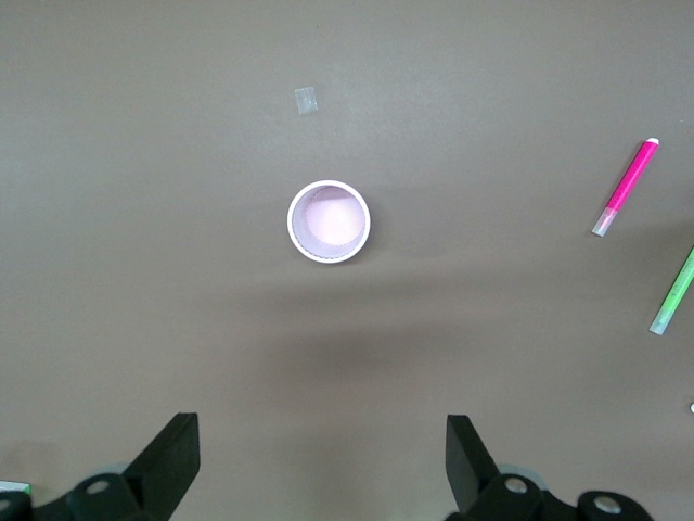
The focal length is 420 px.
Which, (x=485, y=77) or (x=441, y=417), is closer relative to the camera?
(x=485, y=77)

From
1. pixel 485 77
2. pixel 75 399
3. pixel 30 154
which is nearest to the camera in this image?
pixel 485 77

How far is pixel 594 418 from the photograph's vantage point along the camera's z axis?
1.938 ft

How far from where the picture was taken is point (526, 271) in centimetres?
55.7

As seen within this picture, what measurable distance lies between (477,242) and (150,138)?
44.9 centimetres

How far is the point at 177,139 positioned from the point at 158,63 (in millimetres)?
95

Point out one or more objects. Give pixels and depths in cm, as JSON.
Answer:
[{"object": "pink cup", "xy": [329, 221], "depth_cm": 54.9}]

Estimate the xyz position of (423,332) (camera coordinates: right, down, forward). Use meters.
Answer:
(0.100, 0.093, 0.578)

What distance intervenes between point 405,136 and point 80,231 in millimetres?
455

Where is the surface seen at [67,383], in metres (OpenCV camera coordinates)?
(-0.416, 0.174, 0.613)

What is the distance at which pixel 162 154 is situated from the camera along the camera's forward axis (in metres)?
0.547

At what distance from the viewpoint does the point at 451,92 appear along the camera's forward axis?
0.519 m

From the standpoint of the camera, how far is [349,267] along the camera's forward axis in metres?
0.565

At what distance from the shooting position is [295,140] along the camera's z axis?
53.7 centimetres

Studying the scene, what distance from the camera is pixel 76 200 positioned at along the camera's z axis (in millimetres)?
562

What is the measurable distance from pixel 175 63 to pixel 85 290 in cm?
33.2

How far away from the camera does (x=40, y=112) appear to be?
0.542 m
